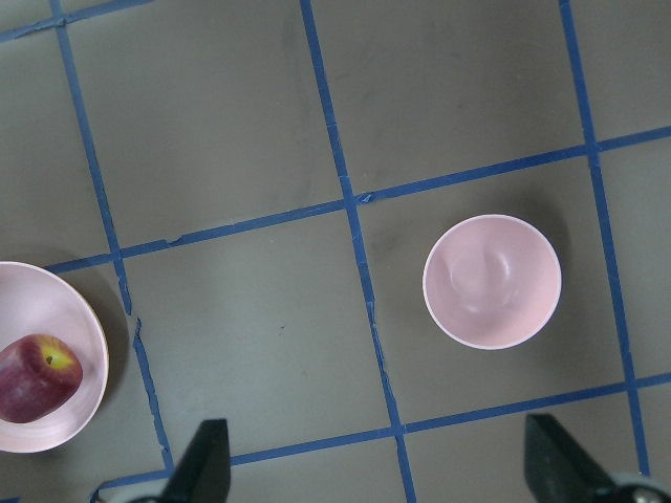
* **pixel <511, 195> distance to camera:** 0.461 m
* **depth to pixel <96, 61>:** 0.466 m
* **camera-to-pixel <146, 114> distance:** 0.469 m
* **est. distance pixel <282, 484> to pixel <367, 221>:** 0.284 m
